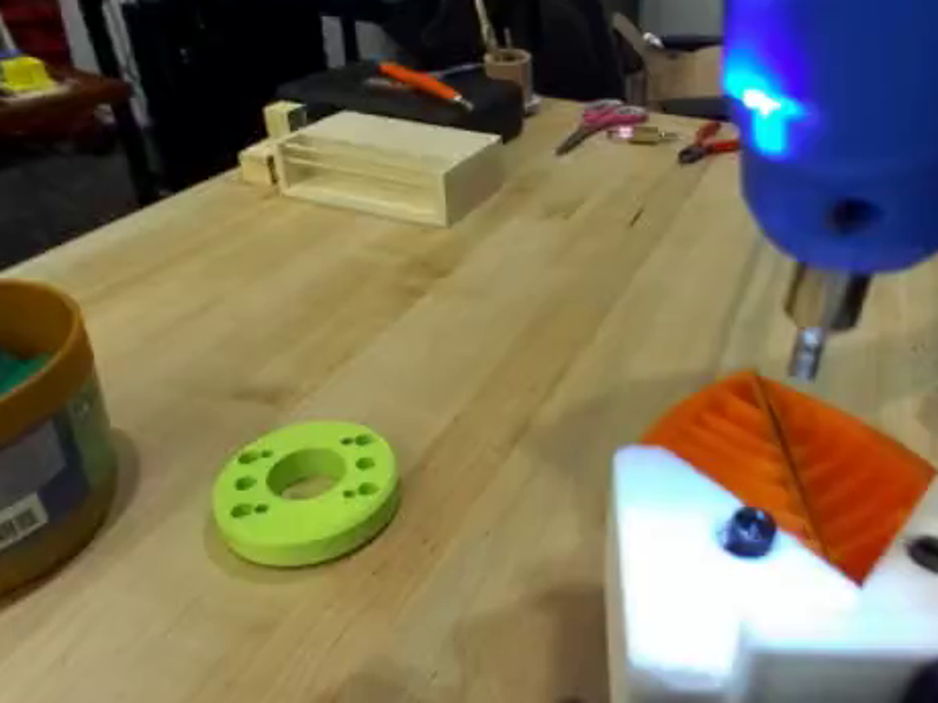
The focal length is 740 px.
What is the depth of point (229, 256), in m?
0.606
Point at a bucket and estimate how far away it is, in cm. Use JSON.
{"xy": [23, 458], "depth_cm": 30.4}
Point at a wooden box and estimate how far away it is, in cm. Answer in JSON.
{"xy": [405, 170], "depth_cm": 67.1}
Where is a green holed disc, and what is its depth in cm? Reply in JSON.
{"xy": [305, 491], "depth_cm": 38.5}
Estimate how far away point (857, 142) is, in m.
0.083
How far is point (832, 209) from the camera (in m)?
0.090
